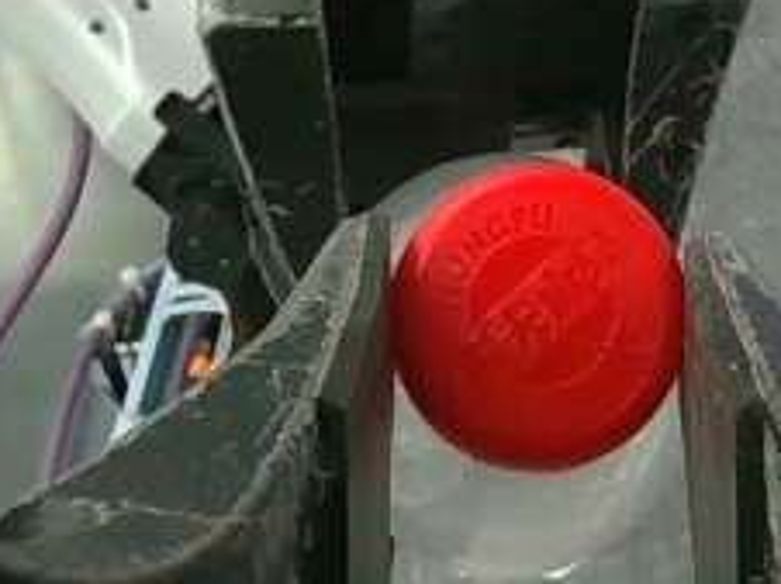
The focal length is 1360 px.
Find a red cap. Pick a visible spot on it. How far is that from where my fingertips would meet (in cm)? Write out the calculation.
Where the fingertips would meet: pixel (545, 258), depth ≈ 14.9 cm
Red cap: pixel (537, 281), depth ≈ 13.8 cm
Ahead = object depth - fingertip depth = 13.8 - 14.9 = -1.1 cm
Right of the fingertips ≈ -0.1 cm
Down from the fingertips ≈ 0.1 cm
Distance = √(ahead² + right² + down²) = √((-1.1)² + (-0.1)² + 0.1²) = 1.1 cm
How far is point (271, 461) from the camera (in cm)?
8.5
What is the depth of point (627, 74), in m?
0.256
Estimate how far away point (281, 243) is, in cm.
26.4
